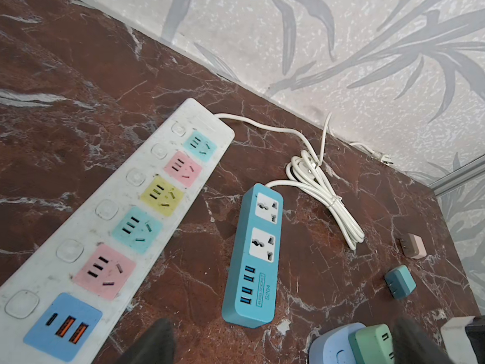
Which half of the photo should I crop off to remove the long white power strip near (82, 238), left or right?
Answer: Left
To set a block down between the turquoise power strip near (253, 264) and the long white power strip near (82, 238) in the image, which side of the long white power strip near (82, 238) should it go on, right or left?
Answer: Right
